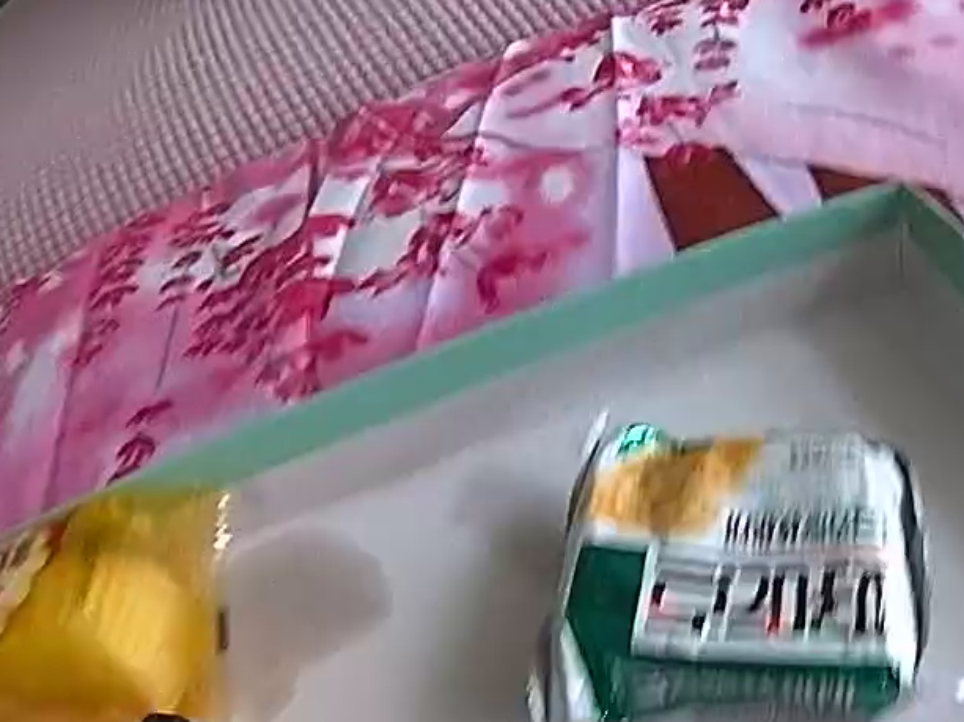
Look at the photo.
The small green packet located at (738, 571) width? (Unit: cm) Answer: 6.2 centimetres
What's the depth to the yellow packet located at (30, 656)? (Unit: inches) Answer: 6.5 inches
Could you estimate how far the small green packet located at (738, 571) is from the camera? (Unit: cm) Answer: 16.3 centimetres
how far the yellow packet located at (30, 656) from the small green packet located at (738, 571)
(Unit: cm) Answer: 13.8 centimetres
